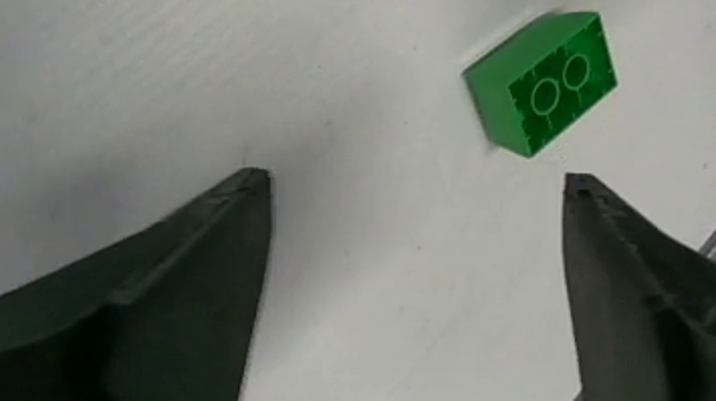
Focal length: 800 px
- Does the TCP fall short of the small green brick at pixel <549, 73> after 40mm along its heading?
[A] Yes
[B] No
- [A] Yes
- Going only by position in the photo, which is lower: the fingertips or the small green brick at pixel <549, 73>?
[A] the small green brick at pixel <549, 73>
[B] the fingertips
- [B] the fingertips
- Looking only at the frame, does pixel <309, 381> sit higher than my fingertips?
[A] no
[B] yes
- [A] no
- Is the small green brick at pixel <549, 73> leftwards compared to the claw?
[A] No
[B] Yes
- [A] No
